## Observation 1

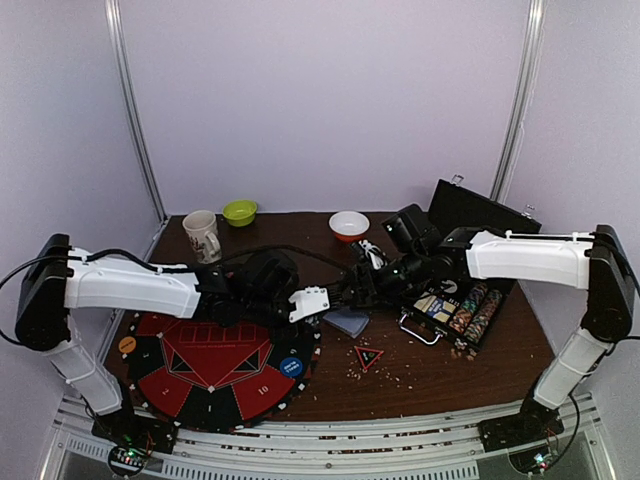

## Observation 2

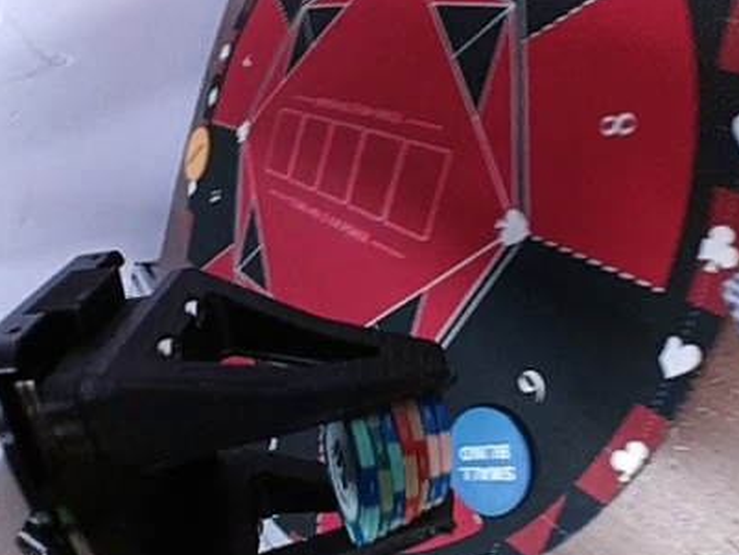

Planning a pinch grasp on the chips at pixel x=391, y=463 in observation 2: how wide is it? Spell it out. three centimetres
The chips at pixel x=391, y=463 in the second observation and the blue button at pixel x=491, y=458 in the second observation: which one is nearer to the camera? the chips
